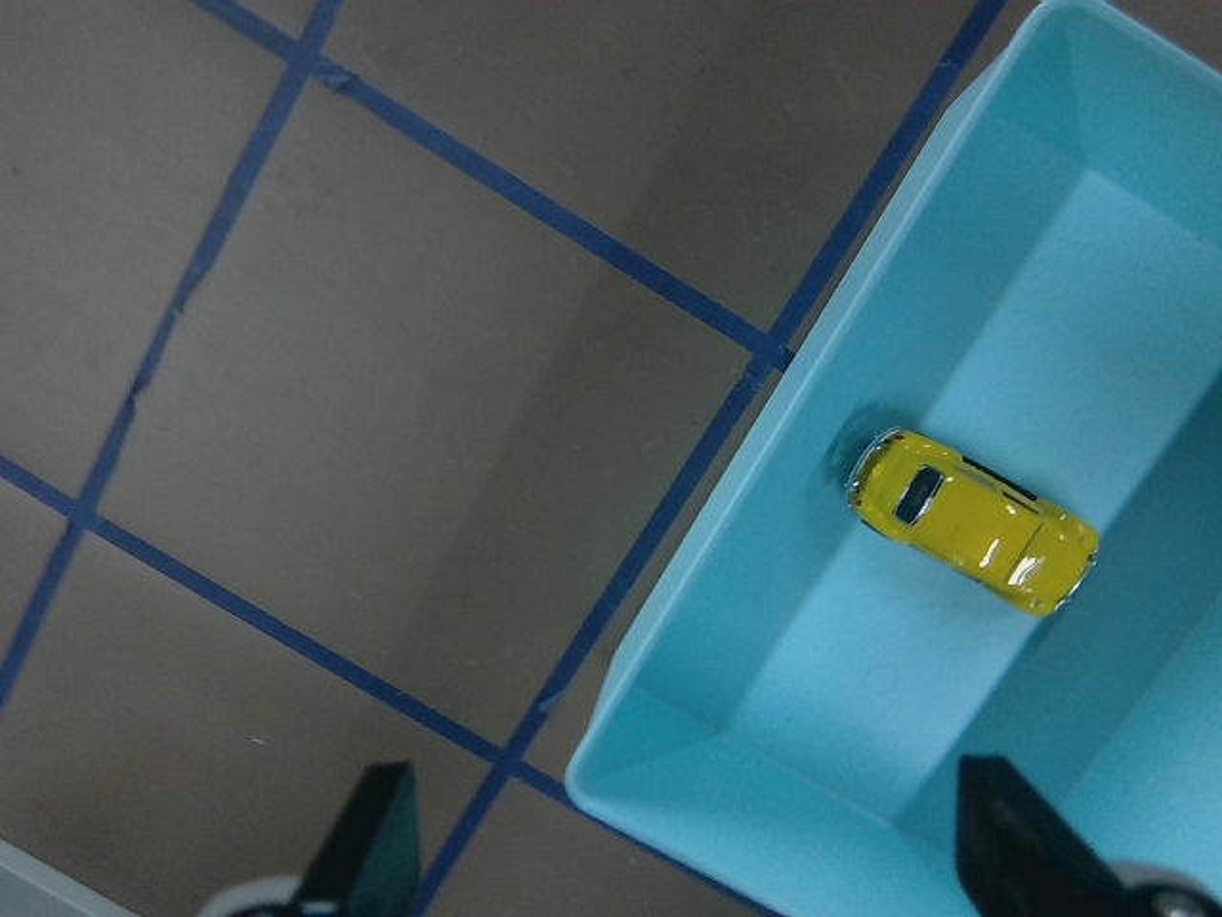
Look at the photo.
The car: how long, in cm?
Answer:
10.6
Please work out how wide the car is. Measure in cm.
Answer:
4.3
